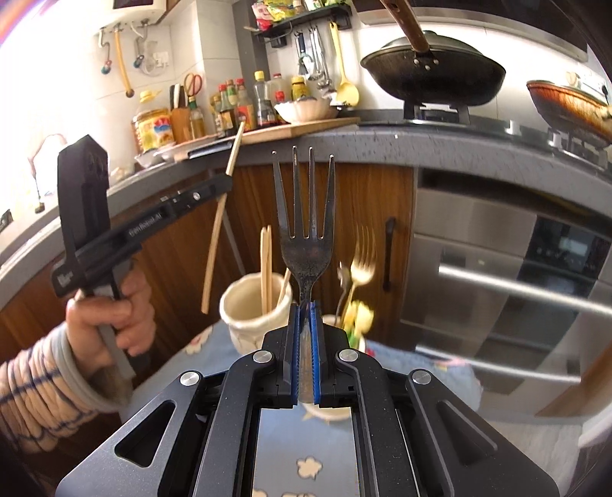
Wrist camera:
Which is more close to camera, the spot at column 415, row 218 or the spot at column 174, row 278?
spot at column 415, row 218
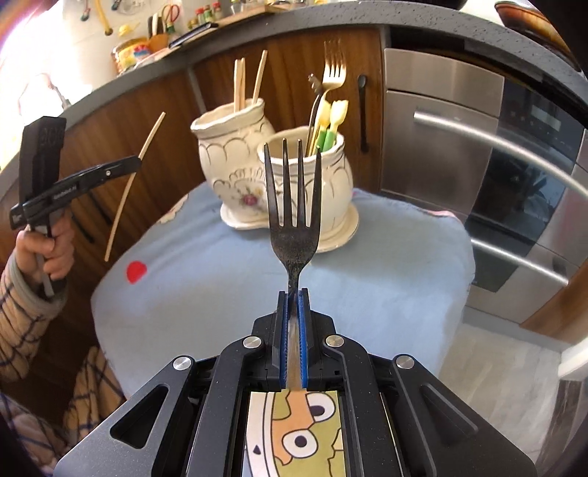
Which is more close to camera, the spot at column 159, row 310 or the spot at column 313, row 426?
spot at column 313, row 426
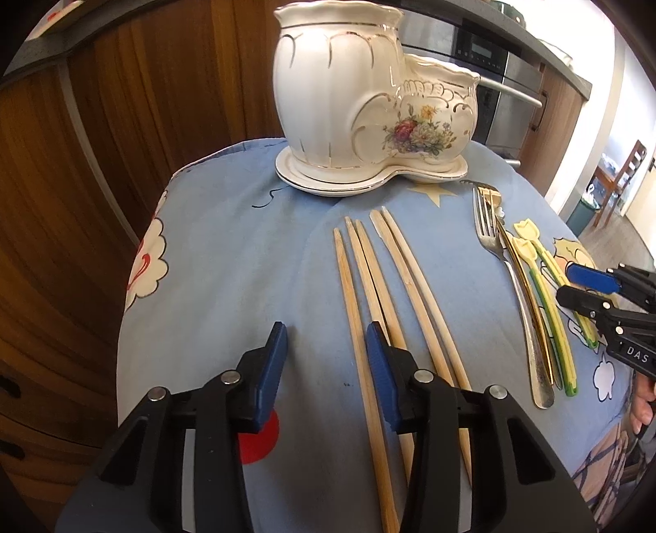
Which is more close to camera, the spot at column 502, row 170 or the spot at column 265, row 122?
spot at column 502, row 170
